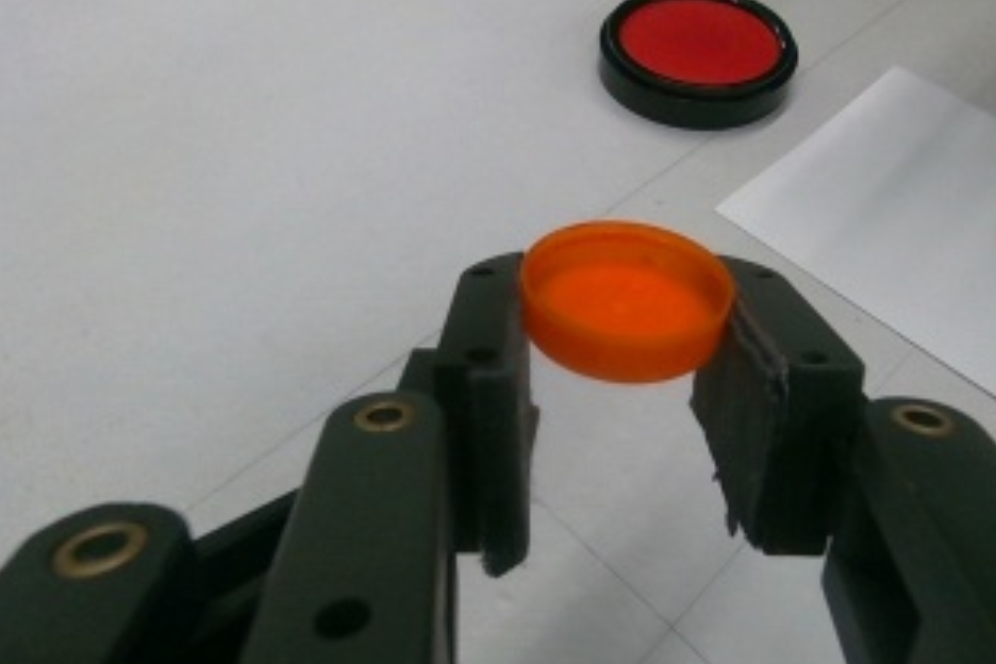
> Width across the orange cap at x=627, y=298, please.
1.2 inches
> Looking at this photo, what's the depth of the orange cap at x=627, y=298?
4.2 inches
